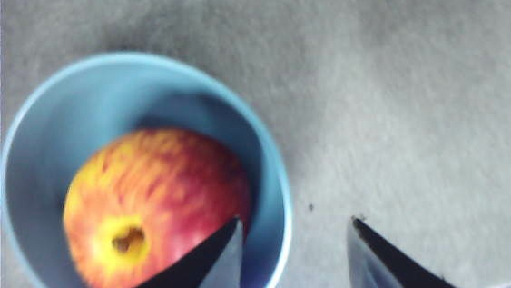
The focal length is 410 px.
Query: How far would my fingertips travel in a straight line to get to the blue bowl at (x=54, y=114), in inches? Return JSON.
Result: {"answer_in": 4.4}
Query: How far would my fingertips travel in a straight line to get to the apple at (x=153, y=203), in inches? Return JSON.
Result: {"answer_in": 2.1}
